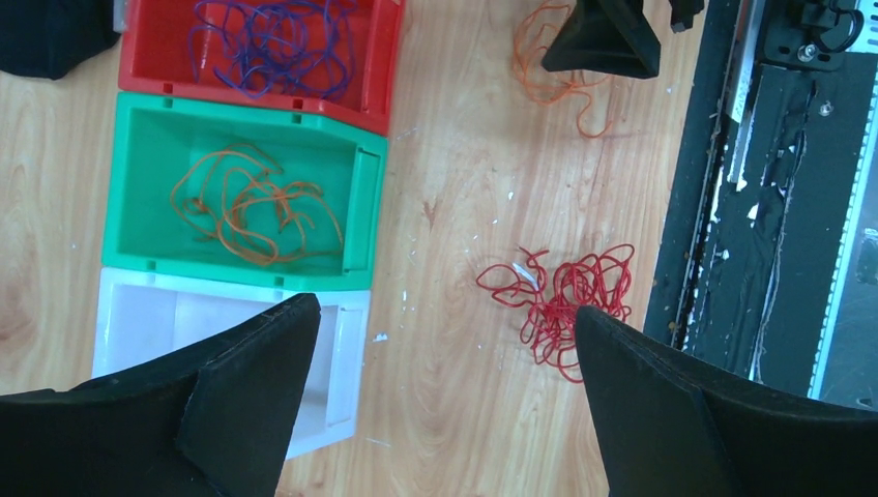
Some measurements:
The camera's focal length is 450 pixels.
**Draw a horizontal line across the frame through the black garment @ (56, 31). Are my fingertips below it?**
yes

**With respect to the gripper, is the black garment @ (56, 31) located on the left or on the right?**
left

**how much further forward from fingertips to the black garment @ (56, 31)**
9.8 inches

